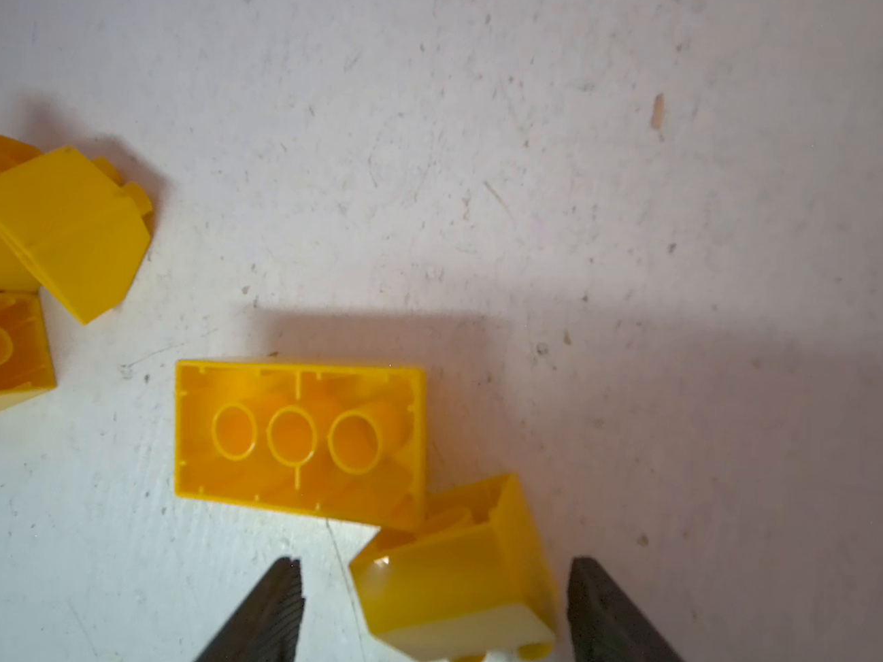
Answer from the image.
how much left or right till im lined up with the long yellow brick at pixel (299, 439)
2.8 centimetres to the left, approximately.
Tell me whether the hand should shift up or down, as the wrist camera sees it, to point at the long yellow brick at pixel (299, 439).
Camera frame says up.
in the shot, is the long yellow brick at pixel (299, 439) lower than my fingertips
No.
